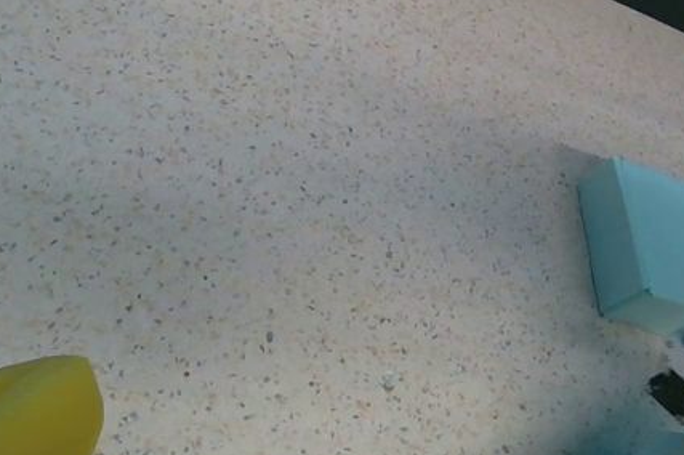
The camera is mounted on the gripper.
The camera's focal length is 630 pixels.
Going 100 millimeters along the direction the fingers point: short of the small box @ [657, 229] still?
yes

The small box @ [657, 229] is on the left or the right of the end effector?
right

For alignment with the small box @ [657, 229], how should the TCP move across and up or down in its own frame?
right: 165 millimeters; down: 153 millimeters

